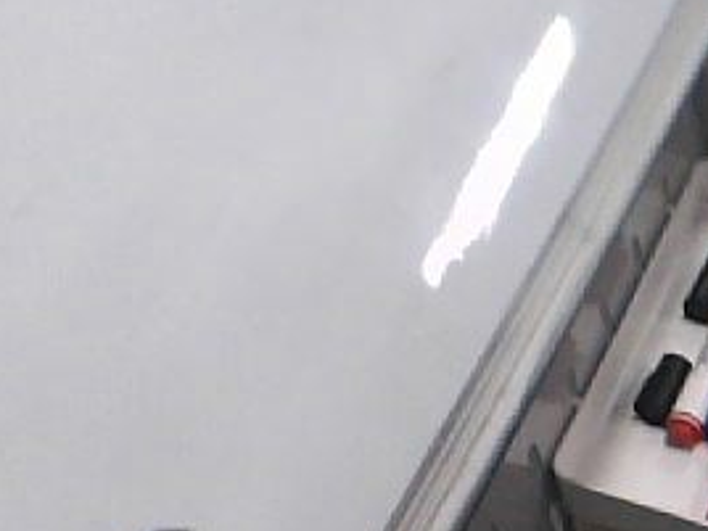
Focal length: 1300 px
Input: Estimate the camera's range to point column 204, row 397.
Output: Estimated at 35.0 cm.
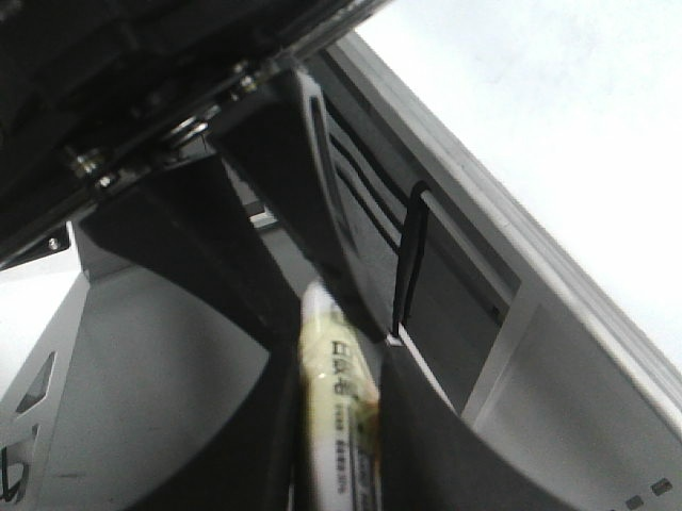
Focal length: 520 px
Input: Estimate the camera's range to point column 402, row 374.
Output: Estimated at 9.7 cm.
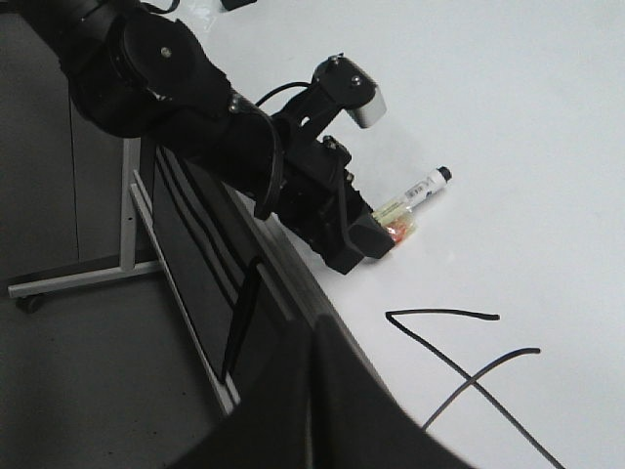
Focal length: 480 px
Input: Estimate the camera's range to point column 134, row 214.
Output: Estimated at 125.3 cm.
